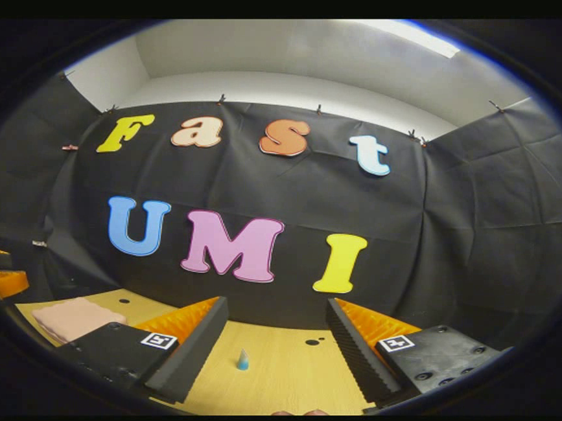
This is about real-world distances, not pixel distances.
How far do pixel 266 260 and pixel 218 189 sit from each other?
379 mm

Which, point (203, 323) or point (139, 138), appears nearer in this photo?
point (203, 323)

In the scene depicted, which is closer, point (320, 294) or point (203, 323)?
point (203, 323)

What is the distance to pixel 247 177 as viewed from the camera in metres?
0.781

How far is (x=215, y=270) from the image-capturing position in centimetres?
73.7

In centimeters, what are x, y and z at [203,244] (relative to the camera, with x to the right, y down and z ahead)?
(-31.1, 14.9, 73.9)

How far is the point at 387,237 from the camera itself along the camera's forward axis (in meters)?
0.766

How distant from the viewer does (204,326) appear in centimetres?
8.6

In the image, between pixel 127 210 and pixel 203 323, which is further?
pixel 127 210

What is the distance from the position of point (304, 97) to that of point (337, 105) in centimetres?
20.1

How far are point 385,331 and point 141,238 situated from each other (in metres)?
0.909

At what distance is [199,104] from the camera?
822 mm

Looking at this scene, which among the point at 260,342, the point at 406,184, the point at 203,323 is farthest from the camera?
the point at 406,184

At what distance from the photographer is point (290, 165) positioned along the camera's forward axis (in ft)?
2.619

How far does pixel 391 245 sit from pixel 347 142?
1.867ft

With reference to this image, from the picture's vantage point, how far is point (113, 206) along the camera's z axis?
0.604 m

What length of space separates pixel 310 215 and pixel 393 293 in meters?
0.593

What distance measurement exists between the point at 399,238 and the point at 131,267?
4.101ft

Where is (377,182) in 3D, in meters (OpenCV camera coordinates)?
(0.434, -0.157, 0.800)

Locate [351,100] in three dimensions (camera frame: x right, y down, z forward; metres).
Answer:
(0.448, -0.824, 0.974)

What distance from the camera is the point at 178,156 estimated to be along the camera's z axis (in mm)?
777

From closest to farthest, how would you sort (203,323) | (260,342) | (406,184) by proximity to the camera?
(203,323) < (260,342) < (406,184)

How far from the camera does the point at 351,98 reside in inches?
38.48
